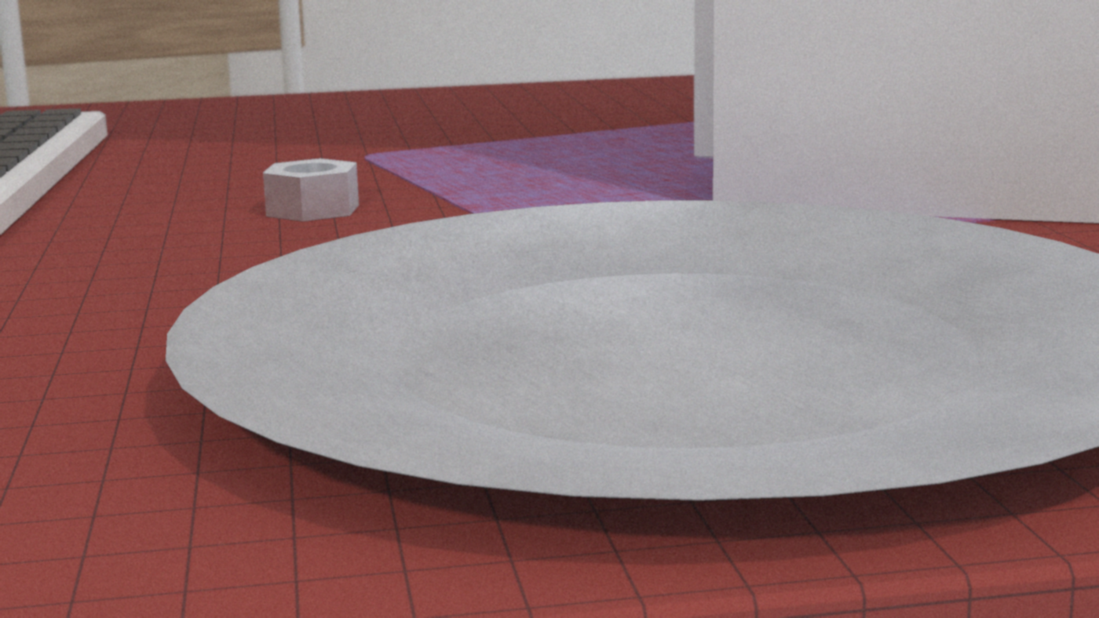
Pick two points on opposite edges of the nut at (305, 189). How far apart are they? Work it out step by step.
Real span ≈ 3.5 cm
Endpoints: (264, 193), (357, 186)
Span in the image = sqrt((357 - 264)^2 + (193 - 186)^2) = 93 px
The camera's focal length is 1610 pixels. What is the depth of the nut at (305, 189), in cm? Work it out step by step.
Depth = focal length * real span / span in the image = 1610 * 3.5 / 93 = 60.6 cm
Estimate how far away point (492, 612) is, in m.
0.29
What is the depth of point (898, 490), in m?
0.34
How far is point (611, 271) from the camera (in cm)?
49.6
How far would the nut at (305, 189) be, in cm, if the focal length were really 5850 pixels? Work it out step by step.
Depth = focal length * real span / span in the image = 5850 * 3.5 / 93 = 220.2 cm
